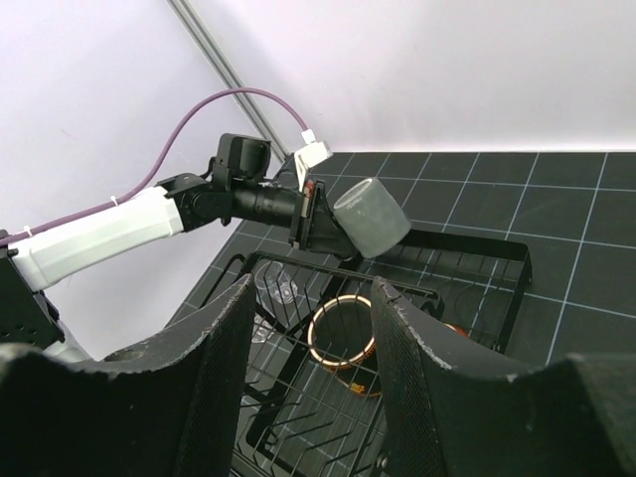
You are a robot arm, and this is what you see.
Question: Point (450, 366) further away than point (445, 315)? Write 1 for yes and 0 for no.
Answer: 0

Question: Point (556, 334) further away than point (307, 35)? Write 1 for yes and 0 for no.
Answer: 0

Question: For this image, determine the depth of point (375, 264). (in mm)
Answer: Looking through the camera, point (375, 264) is about 726 millimeters away.

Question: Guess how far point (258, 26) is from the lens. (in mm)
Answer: Judging by eye, point (258, 26) is 829 millimeters from the camera.

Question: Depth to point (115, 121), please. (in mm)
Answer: Point (115, 121) is at a depth of 807 millimeters.

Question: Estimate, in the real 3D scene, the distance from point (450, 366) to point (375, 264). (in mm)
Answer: The segment joining point (450, 366) and point (375, 264) has a length of 663 millimeters.

